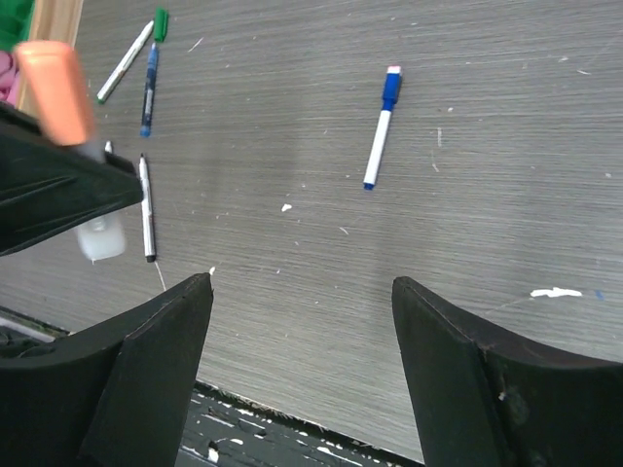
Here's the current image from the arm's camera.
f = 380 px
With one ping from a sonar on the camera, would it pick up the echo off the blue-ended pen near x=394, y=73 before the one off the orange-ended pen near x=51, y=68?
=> no
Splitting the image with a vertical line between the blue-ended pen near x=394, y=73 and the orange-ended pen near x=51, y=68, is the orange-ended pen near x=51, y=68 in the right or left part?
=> left
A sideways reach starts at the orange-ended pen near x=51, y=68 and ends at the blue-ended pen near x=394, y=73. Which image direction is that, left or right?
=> right
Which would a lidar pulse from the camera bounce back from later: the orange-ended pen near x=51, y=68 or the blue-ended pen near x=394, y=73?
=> the blue-ended pen
